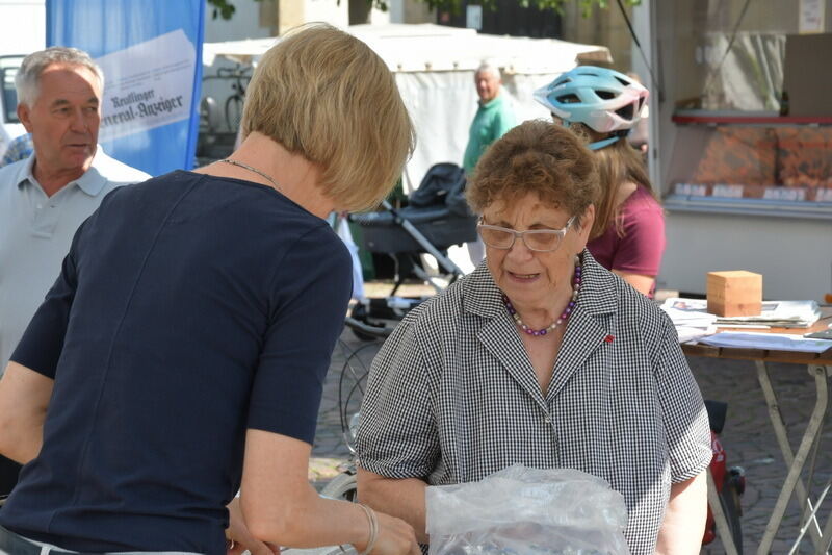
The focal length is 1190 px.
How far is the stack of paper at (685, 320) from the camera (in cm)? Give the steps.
Opposite edges: (671, 297), (696, 342)
Real span ≈ 18.1 cm
Apparent span = √((696 - 671)² + (342 - 297)²) = 51 px
Depth = focal length · real span / apparent span = 1190 · 18.1 / 51 = 422.3 cm
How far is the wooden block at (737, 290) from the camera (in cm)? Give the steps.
Opposite edges: (706, 293), (762, 293)
Real span ≈ 20.8 cm
Apparent span = 762 - 706 = 56 px
Depth = focal length · real span / apparent span = 1190 · 20.8 / 56 = 442.0 cm
